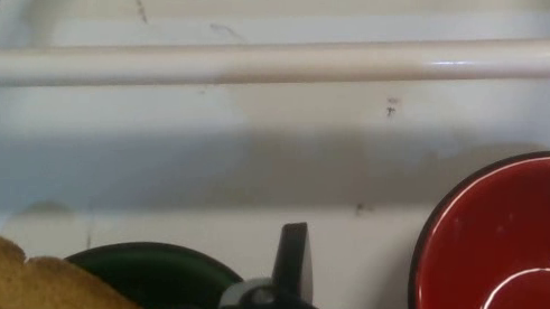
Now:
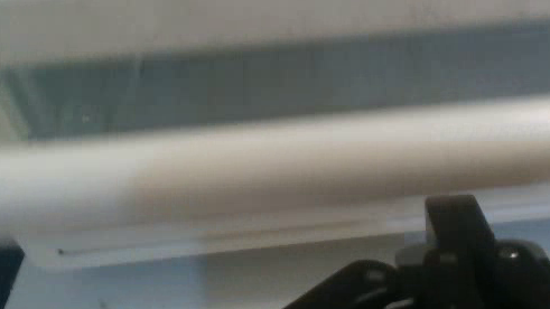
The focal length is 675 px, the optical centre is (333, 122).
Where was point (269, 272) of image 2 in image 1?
out of view
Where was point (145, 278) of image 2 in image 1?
out of view
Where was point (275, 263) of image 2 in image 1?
out of view
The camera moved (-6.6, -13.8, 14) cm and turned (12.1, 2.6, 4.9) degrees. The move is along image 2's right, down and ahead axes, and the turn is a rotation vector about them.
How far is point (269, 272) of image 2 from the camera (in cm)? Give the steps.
Match in image 1: out of view, so can't triangulate
Depth ≈ 40.9 cm
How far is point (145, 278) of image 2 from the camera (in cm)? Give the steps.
Match in image 1: out of view, so can't triangulate
Depth ≈ 40.9 cm
